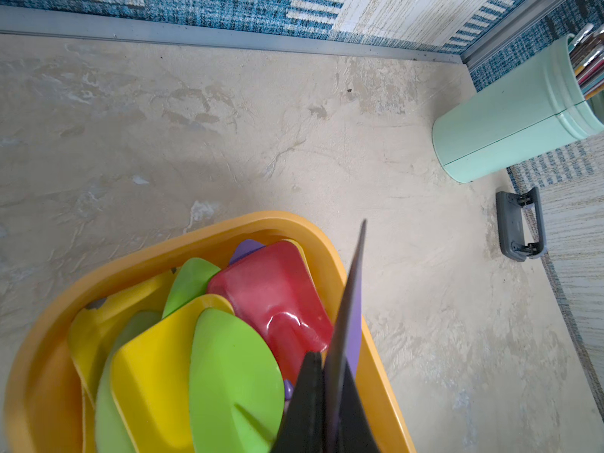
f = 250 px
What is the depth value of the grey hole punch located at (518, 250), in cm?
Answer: 39.3
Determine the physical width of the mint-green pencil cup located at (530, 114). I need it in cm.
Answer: 9.6
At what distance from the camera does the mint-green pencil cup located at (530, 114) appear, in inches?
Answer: 10.8
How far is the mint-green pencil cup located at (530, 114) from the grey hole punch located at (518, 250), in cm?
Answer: 20.8
